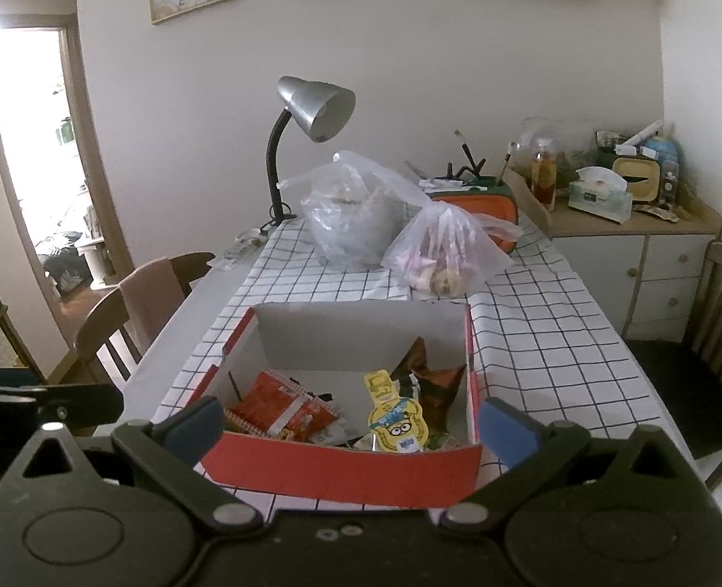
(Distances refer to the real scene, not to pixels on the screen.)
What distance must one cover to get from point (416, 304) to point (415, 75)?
78.6 cm

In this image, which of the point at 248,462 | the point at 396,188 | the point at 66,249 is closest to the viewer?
the point at 248,462

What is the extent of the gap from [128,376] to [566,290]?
0.959m

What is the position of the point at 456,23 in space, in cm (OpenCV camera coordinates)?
(26.3, -74.0, 87.2)

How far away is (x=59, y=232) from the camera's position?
283.6 centimetres

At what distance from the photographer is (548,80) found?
92.4cm

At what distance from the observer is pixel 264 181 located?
3.635ft

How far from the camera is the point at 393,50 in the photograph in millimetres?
922

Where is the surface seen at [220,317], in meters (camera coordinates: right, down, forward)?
(-0.261, 0.043, 0.699)

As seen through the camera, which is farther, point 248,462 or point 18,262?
point 18,262

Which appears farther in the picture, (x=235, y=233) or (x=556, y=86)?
(x=235, y=233)

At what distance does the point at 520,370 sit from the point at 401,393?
0.192 meters

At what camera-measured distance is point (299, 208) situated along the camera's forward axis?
1.085 metres

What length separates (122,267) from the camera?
2615 millimetres

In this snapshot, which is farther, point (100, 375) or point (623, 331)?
point (623, 331)

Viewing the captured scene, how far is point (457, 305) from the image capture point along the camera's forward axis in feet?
1.488

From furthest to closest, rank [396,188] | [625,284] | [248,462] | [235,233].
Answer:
[235,233] → [625,284] → [396,188] → [248,462]

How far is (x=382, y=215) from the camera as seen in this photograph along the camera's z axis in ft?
2.446

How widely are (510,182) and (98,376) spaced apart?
3.626 ft

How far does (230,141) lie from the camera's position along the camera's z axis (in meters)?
1.051

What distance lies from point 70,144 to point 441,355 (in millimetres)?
3178

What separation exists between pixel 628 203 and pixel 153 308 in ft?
3.963

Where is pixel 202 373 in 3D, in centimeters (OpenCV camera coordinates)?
(-24.1, 12.0, 56.0)
